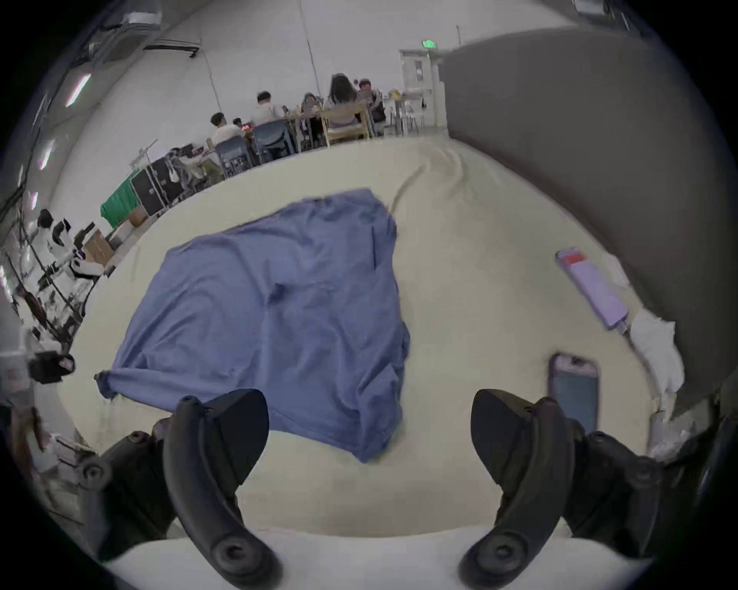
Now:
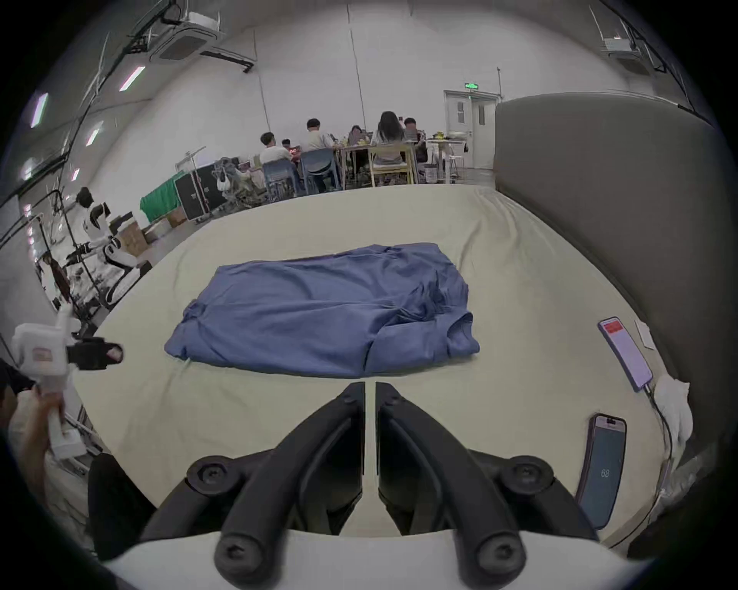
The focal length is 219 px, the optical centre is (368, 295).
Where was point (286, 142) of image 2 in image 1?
[237, 120]
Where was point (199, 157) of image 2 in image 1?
[152, 151]
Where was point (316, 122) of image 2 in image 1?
[266, 95]
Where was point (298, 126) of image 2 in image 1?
[249, 102]
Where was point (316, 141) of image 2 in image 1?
[268, 114]
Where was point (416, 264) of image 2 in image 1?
[342, 208]
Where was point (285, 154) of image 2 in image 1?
[237, 132]
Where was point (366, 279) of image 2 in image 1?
[293, 231]
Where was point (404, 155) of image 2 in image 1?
[360, 117]
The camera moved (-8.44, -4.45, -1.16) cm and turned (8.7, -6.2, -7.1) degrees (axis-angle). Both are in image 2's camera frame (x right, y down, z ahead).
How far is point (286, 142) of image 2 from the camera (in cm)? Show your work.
Same point in image 1: (237, 120)
Lens distortion: too large to triangulate
Depth ≈ 389.1 cm
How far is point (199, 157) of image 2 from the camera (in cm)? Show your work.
Same point in image 1: (152, 151)
Lens distortion: too large to triangulate
Depth ≈ 472.1 cm
